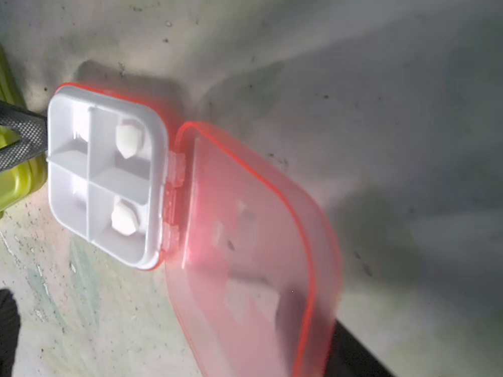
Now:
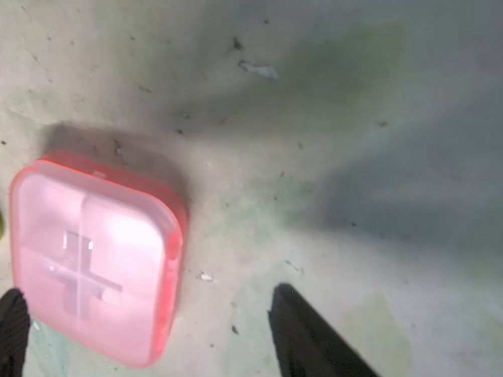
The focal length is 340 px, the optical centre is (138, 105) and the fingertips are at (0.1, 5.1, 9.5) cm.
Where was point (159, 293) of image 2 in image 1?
[153, 194]
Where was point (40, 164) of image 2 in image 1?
[64, 87]
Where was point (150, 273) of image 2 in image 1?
[147, 175]
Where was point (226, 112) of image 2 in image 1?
[199, 10]
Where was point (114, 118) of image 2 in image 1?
[118, 43]
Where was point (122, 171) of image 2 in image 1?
[126, 91]
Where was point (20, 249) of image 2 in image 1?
[50, 170]
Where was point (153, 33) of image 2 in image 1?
out of view
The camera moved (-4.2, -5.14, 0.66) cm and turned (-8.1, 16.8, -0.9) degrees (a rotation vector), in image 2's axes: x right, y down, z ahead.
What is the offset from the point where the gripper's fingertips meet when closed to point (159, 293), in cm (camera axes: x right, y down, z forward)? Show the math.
In image 1: (153, 194)
Lens distortion: small
Corrected for the turn = (153, 194) rotated by (8.1, -16.8, 0.9) degrees = (51, 145)
Shift in y = 145 - 293 = -148 px
Pixels from centre = 145 - 105 = 40 px
Depth = (focal length × move down - pixels from centre × move ahead) / shift = (340 × (-5.14) - 40 × 0.66) / (-148) = (-1747.6 - 26.4) / (-148) = -1774 / (-148) = 12.0 cm
Right of the camera ≈ 0.7 cm
Down from the camera ≈ 6.2 cm
From the fingertips = (right, down, depth) - fingertips = (0.7, 6.2, 12.0) - (0.1, 5.1, 9.5) = (0.6, 1.1, 2.5) cm
Between the fingers? no
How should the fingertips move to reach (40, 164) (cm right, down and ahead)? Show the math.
In image 1: (64, 87)
Lens distortion: small
Corrected for the turn = (64, 87) rotated by (8.1, -16.8, 0.9) degrees = (-53, 30)
Shift in y = 30 - 164 = -134 px
Pixels from centre = 30 - 105 = -75 px
Depth = (focal length × move down - pixels from centre × move ahead) / shift = (340 × (-5.14) - (-75) × 0.66) / (-134) = (-1747.6 - (-49.5)) / (-134) = -1698.1 / (-134) = 12.7 cm
Right of the camera ≈ -3.7 cm
Down from the camera ≈ 2.0 cm
From the fingertips = (right, down, depth) - fingertips = (-3.7, 2.0, 12.7) - (0.1, 5.1, 9.5) = (-3.8, -3.1, 3.2) cm
Between the fingers? no
